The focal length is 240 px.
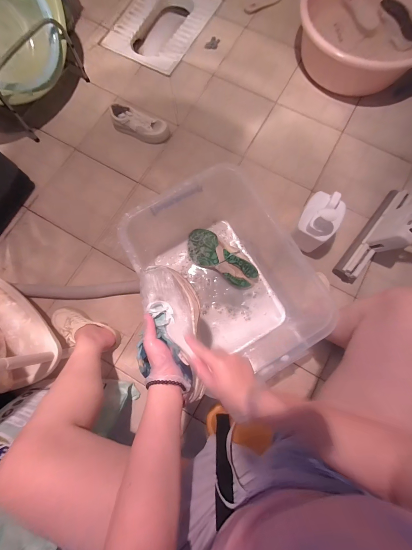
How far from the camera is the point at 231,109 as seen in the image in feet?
3.121

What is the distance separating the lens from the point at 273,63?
1017 millimetres

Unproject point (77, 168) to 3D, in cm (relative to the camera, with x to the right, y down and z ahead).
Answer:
(-49.6, -41.2, 91.2)

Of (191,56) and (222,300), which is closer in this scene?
(222,300)

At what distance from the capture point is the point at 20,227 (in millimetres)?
857

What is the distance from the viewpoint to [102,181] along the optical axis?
910mm

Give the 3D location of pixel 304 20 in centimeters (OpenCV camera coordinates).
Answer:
(36.7, -94.1, 87.6)

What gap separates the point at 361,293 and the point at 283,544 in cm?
82.4

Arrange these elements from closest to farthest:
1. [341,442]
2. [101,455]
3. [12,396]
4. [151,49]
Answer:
[341,442] < [101,455] < [12,396] < [151,49]

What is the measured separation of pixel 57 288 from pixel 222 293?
0.583 metres

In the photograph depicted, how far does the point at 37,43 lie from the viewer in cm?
84.7

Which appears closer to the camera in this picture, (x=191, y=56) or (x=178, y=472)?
(x=178, y=472)

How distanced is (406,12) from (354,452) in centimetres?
144.9

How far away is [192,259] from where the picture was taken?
776 millimetres

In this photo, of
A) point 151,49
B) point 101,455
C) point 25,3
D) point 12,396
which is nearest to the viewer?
point 101,455

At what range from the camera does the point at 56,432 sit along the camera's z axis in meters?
0.387

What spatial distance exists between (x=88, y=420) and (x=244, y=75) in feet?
4.298

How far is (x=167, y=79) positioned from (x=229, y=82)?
0.261 metres

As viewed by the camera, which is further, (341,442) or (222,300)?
(222,300)

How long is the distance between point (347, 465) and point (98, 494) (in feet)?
1.174

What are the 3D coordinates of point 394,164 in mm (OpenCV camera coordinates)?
(718, -419, 899)

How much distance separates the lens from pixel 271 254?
2.742 ft

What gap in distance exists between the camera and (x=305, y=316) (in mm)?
783
